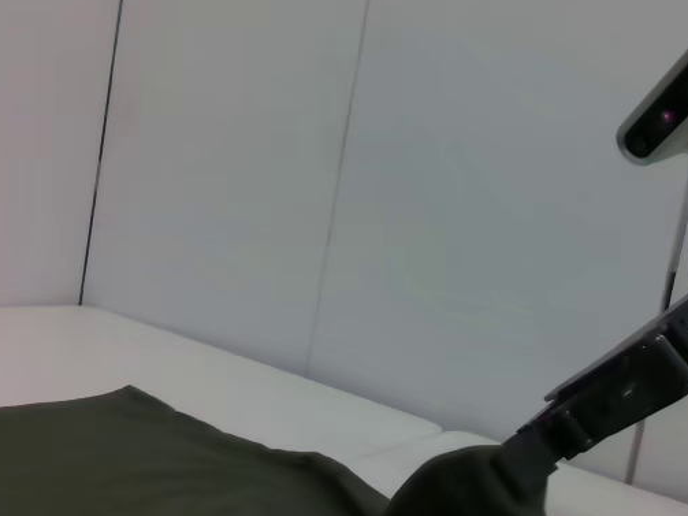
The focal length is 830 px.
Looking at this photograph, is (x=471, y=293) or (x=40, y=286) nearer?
(x=471, y=293)

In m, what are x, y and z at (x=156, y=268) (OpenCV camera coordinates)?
(-0.256, 0.015, 1.143)

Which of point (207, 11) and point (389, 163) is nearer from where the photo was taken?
point (389, 163)

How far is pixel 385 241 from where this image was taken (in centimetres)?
96.0

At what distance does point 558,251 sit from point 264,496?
418 mm

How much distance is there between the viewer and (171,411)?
0.738 m

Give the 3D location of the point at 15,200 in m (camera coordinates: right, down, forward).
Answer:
(-0.424, -0.074, 1.090)

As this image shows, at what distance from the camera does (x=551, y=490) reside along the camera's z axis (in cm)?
73.4

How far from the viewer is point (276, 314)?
1.039m

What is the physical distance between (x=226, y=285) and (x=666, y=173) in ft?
1.814

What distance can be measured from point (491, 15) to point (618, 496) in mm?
504

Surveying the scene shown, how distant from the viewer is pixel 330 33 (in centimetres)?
100.6

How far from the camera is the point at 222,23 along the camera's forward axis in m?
1.090

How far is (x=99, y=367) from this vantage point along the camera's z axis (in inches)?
34.45

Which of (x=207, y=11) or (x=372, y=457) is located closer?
(x=372, y=457)

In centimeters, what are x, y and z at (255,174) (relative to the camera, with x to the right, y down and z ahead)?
(-11.3, -10.6, 106.2)

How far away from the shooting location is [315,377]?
1003 millimetres

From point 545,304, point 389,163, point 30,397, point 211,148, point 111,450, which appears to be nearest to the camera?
point 111,450

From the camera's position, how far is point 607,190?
0.825m

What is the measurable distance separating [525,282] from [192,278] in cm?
46.2

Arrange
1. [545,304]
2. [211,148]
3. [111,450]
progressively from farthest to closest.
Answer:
[211,148] → [545,304] → [111,450]

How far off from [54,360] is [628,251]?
0.590 metres

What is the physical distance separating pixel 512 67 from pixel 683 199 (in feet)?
0.735
